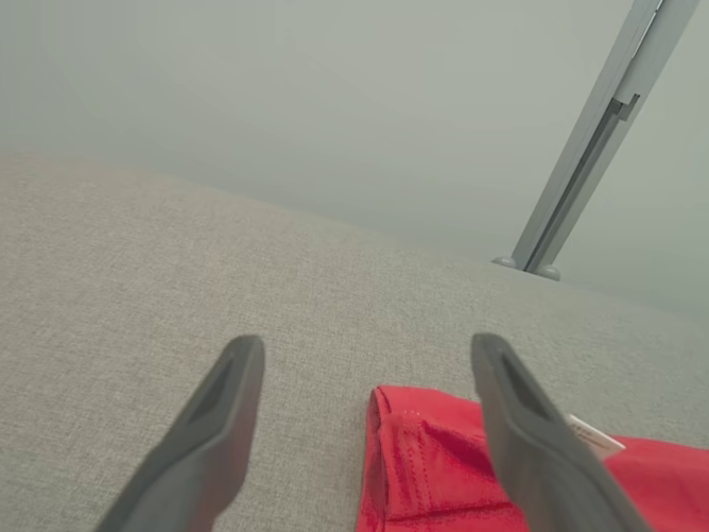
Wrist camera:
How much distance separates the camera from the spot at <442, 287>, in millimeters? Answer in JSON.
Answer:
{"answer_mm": 380}
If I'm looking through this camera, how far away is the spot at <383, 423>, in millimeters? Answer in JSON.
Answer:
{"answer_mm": 212}
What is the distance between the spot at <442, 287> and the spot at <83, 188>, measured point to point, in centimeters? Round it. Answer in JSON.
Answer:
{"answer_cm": 27}
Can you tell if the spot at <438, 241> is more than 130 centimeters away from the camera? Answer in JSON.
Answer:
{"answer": false}
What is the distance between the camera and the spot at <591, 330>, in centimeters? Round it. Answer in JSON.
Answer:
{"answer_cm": 38}
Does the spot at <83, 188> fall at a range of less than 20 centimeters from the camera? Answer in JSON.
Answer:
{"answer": false}
